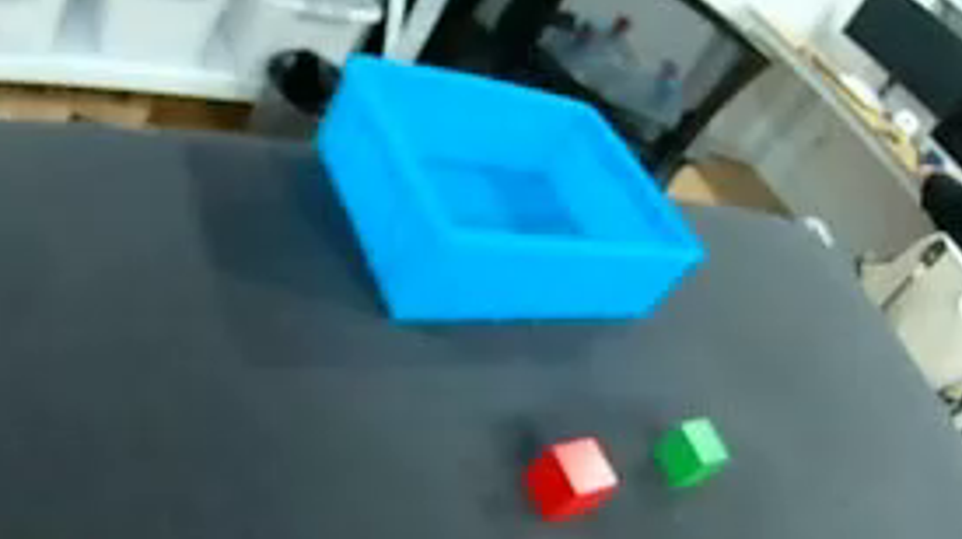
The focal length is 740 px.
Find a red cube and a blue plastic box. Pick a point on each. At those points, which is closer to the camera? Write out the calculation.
Red cube: pixel (568, 481), depth ~ 34.6 cm
Blue plastic box: pixel (498, 201), depth ~ 54.2 cm
Depths: 34.6 < 54.2
Closer: red cube
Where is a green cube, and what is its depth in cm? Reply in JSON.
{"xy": [690, 449], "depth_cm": 40.4}
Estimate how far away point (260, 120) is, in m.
1.498
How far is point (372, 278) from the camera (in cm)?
42.7
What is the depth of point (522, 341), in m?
0.444
